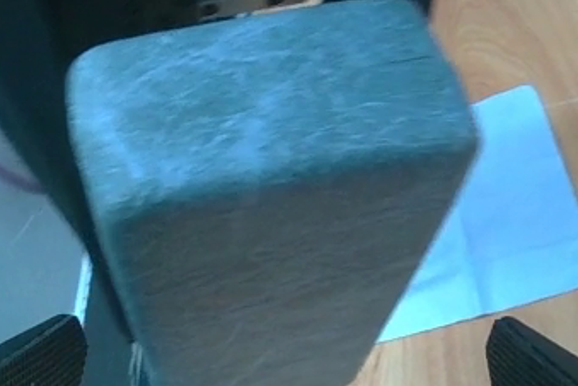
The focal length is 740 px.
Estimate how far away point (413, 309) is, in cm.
39.9
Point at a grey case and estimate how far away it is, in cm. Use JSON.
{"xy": [275, 139], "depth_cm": 11.0}
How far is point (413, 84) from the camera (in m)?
0.118
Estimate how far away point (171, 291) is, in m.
0.132
